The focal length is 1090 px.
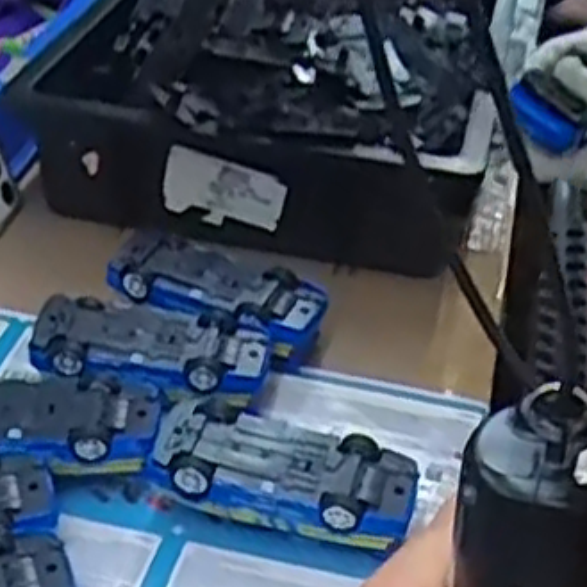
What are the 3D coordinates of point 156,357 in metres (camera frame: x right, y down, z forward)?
(-0.076, 0.036, 0.602)

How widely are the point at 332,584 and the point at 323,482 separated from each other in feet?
0.167

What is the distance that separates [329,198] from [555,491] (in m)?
0.516

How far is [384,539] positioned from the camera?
0.517 m

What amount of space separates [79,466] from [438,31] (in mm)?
698

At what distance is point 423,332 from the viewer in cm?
75.5

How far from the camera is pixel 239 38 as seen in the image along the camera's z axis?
34.01 inches

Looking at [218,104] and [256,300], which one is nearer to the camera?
[256,300]

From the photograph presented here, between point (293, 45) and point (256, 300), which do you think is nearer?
point (256, 300)

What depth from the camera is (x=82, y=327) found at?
61.6cm

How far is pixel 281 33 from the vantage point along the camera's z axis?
0.862 m

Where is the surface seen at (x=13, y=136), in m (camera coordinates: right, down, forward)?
(-0.194, -0.108, 0.774)

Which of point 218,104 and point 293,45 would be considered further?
point 293,45

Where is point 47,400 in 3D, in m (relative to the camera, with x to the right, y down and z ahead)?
(-0.128, 0.056, 0.566)

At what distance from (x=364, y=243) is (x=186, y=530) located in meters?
0.267

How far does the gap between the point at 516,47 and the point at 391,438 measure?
632mm

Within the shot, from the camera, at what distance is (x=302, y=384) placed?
0.650 meters

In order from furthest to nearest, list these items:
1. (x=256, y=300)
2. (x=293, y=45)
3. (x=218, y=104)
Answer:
(x=293, y=45), (x=218, y=104), (x=256, y=300)

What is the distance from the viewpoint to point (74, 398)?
22.45 inches

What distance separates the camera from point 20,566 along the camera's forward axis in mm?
474

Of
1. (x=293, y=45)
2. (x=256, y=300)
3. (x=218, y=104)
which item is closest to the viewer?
(x=256, y=300)

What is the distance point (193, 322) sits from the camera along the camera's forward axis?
0.629 meters

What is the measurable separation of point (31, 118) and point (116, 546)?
0.344m
